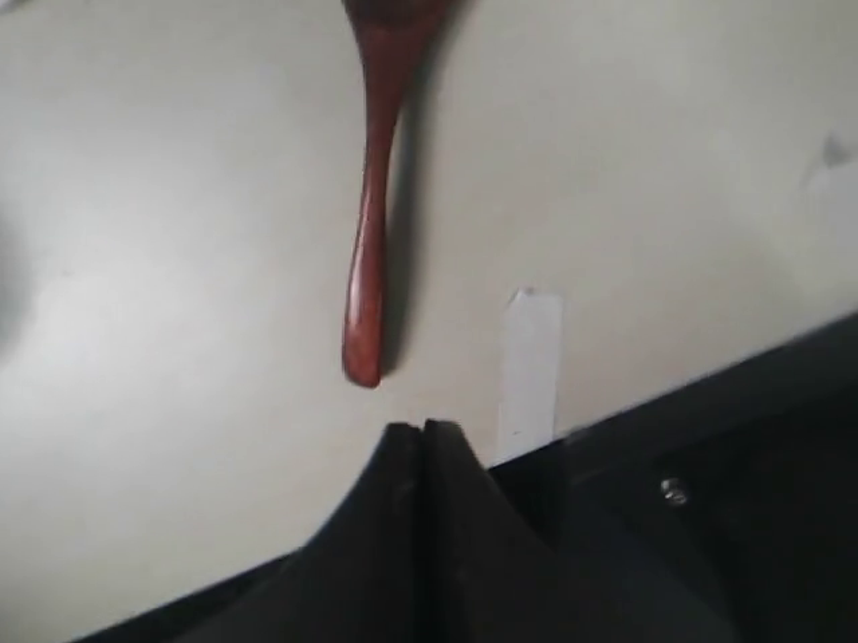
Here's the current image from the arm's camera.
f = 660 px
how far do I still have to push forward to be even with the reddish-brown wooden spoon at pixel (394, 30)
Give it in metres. About 0.101 metres.
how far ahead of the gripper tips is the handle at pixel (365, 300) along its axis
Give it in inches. About 4.2 inches.
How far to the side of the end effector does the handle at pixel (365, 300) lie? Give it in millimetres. Left: 19 millimetres.
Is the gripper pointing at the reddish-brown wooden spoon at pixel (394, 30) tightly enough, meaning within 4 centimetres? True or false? False.
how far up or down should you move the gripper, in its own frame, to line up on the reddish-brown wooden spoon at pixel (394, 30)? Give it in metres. Up: 0.076 metres.
